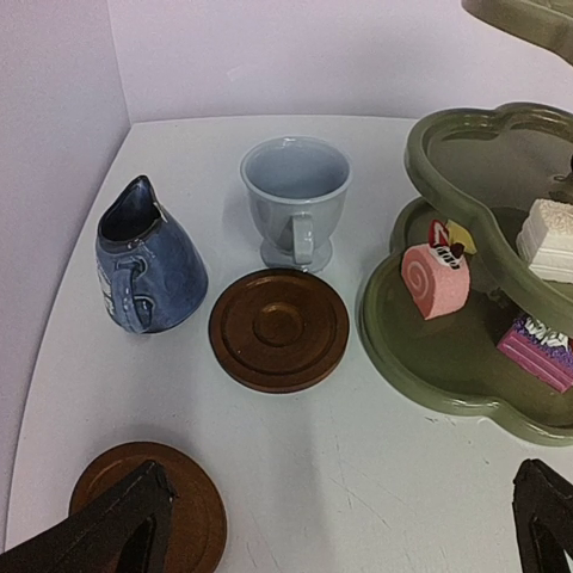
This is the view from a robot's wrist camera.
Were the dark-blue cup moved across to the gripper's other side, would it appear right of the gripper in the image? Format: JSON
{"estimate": "yes"}
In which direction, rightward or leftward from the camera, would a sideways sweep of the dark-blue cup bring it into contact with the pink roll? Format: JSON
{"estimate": "rightward"}
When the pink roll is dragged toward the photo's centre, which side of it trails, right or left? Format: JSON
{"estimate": "right"}
